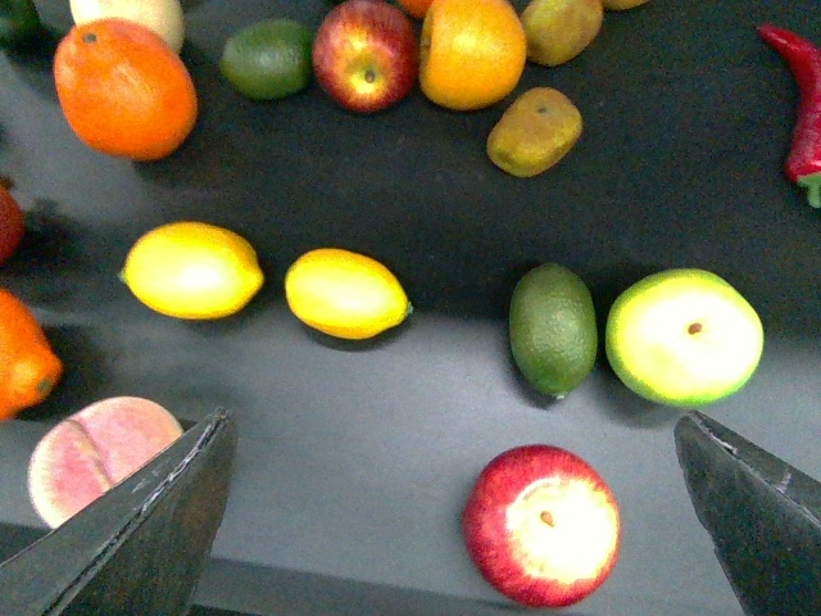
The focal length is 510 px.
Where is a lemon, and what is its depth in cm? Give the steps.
Pixel: (193, 270)
Edges: (130, 250), (255, 291)
Span in the image = sqrt((255 - 130)^2 + (291 - 250)^2) = 132 px
Physical span: about 8.5 cm
Depth = focal length * physical span / span in the image = 510 * 8.5 / 132 = 32.8 cm
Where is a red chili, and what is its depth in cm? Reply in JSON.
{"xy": [802, 57], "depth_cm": 39.6}
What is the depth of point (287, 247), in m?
0.378
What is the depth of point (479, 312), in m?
0.353
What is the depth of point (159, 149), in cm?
38.3
